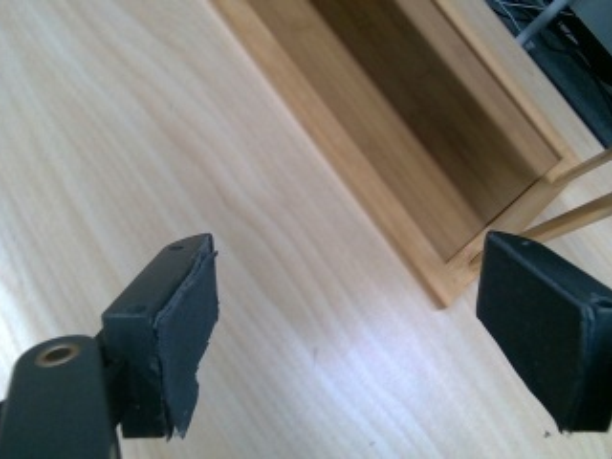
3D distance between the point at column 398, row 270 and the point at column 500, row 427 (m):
0.112
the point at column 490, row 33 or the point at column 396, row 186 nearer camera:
point at column 396, row 186
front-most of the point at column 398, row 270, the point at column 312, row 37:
point at column 398, row 270
